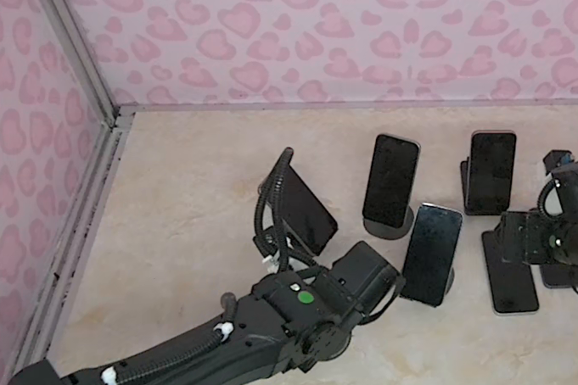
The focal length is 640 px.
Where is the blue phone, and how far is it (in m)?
(507, 248), 0.819 m
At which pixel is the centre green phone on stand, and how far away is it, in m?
(434, 239), 0.940 m
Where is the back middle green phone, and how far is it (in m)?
(393, 162), 0.968 m
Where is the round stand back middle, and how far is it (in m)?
(381, 229), 1.044 m
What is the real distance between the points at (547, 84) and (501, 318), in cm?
50.4
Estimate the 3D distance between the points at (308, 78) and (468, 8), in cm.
32.7
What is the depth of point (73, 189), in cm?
114.7
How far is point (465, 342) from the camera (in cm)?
92.7
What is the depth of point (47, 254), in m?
1.06
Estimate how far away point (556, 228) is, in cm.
78.3
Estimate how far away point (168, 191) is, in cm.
111.1
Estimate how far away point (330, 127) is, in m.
1.20
